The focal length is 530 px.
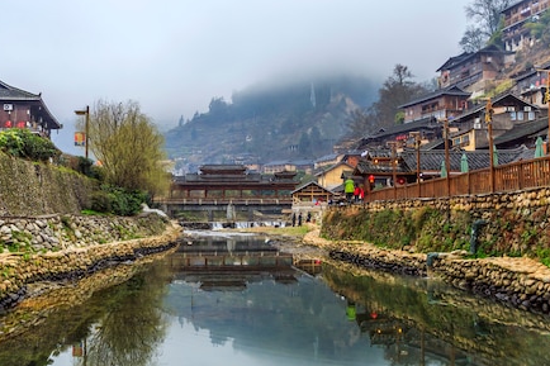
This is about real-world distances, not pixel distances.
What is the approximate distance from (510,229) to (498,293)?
2.99m

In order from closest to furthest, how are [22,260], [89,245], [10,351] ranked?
1. [10,351]
2. [22,260]
3. [89,245]

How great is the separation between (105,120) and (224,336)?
31.5m

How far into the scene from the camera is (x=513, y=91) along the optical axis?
217ft

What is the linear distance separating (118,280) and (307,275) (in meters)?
8.14

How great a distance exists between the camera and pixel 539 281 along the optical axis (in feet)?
45.1

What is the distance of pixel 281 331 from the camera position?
43.1ft

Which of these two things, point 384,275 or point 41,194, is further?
point 41,194

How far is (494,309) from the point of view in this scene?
14.1 metres

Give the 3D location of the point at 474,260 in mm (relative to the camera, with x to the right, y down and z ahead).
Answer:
(6573, 2557, 18039)

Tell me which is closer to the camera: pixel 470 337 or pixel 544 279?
pixel 470 337

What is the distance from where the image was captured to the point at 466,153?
3727 cm

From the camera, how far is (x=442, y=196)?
23.9 m

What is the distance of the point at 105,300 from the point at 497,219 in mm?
13281

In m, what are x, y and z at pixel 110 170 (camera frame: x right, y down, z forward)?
(-12.39, -0.95, 39.58)

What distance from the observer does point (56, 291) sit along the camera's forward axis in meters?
16.8

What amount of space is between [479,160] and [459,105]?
3944cm

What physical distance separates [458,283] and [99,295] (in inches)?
465

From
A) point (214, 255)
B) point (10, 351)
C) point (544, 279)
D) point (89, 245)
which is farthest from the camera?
point (214, 255)

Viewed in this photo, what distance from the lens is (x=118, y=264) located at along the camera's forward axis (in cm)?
2628

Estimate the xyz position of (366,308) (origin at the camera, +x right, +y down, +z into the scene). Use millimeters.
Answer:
(2629, 3611, 15512)

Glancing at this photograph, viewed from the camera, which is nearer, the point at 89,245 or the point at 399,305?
the point at 399,305

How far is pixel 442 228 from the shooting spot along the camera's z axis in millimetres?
22588
